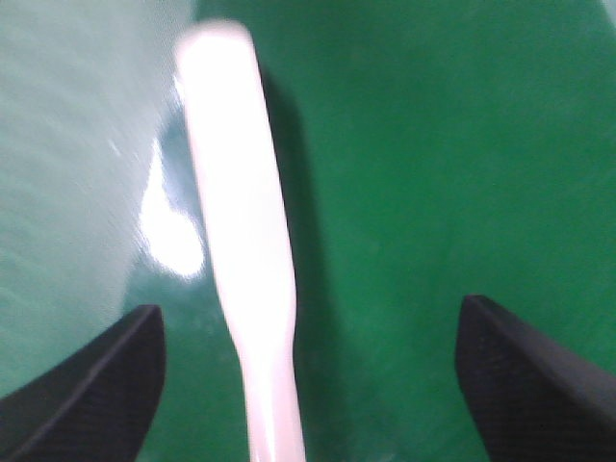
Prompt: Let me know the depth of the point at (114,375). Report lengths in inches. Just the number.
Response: 3.6

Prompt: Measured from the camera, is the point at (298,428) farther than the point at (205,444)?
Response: no

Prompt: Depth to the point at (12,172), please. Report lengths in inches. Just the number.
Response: 10.6

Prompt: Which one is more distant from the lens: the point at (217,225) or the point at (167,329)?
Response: point at (167,329)

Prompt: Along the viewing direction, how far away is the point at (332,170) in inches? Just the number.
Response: 10.9

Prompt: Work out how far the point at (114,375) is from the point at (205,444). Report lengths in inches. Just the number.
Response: 7.8

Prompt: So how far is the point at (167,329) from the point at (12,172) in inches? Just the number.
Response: 4.9

